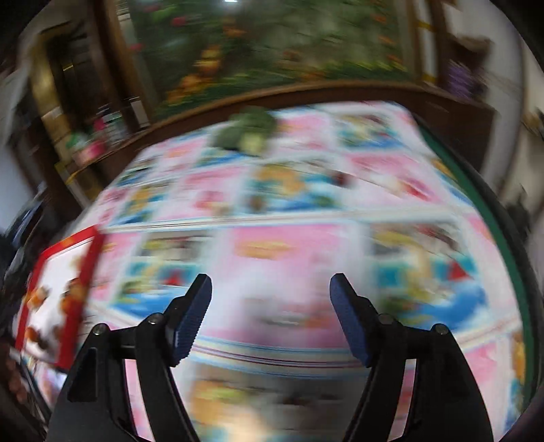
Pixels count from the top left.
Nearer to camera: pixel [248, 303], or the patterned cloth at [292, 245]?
pixel [248, 303]
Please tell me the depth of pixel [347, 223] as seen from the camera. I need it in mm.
207 millimeters
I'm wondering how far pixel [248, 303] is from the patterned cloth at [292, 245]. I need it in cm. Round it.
7 centimeters
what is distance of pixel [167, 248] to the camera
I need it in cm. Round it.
24 centimeters
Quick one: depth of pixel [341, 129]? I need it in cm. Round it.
36 centimeters
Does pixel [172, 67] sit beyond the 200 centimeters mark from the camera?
no
